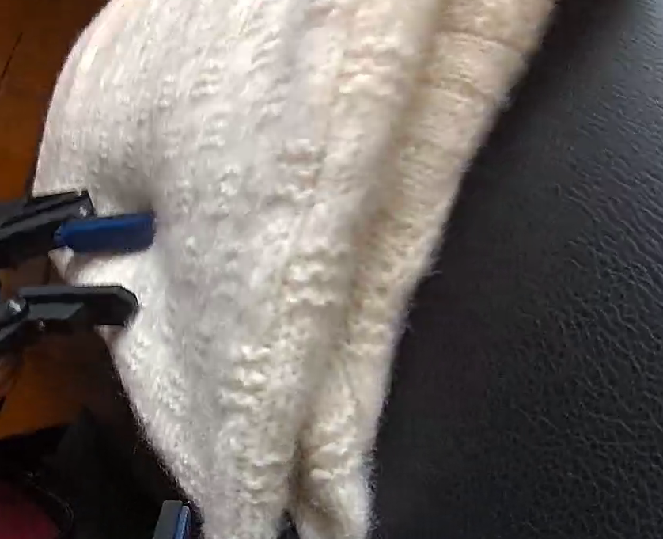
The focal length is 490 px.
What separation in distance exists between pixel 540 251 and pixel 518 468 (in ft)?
0.149

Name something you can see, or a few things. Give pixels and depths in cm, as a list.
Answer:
- black leather-look table [634, 344]: 7.9 cm

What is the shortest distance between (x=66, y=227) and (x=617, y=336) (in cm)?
21.1

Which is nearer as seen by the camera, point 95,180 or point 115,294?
point 115,294

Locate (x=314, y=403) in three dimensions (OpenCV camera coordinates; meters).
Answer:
(-0.004, 0.031, 0.112)

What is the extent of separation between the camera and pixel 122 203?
196 mm

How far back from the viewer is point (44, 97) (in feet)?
4.071

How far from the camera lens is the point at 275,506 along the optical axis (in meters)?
0.101

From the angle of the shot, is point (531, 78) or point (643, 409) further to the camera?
point (531, 78)

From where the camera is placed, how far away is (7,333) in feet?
0.507

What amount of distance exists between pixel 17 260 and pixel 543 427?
23.9 cm

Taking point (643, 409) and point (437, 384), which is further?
point (437, 384)

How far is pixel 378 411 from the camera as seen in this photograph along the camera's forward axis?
0.117 meters

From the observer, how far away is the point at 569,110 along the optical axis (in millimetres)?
102

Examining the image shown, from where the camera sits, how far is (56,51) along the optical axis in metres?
1.256

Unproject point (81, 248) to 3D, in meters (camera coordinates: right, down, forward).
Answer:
(-0.108, -0.013, 0.195)

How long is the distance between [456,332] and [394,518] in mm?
46

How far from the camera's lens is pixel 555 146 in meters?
0.103
